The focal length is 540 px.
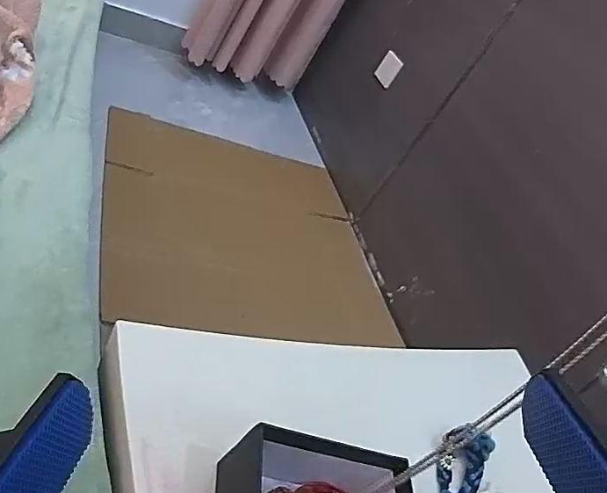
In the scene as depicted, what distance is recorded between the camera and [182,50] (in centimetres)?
174.0

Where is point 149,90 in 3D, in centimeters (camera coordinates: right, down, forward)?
(-45.0, -45.5, 149.2)

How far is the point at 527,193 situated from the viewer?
40.47 inches

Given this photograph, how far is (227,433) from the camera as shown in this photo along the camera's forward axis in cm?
33.7

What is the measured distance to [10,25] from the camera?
44.5cm

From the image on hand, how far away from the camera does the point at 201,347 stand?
1.238 ft

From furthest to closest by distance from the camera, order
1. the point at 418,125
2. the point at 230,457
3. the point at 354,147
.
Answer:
the point at 354,147, the point at 418,125, the point at 230,457

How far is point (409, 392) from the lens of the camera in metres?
0.457

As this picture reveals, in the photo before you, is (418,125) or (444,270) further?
(418,125)

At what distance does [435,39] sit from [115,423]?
4.295 ft

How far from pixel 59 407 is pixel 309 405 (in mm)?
314

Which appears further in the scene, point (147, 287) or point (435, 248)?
point (435, 248)

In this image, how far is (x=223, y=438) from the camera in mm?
333

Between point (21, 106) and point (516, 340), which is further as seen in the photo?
point (516, 340)

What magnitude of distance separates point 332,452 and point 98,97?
128.8 centimetres

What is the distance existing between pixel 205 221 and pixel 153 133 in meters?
0.324

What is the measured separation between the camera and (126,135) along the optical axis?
4.209ft

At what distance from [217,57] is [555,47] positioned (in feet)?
3.461

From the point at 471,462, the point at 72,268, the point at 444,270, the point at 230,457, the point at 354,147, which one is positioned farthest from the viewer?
the point at 354,147

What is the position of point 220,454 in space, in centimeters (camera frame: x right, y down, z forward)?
(-5.2, 13.3, 32.4)

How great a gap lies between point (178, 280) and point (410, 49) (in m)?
0.902

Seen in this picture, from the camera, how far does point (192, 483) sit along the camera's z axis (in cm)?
29.8

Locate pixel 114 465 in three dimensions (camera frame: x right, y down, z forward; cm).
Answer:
(-11.4, 13.3, 29.5)
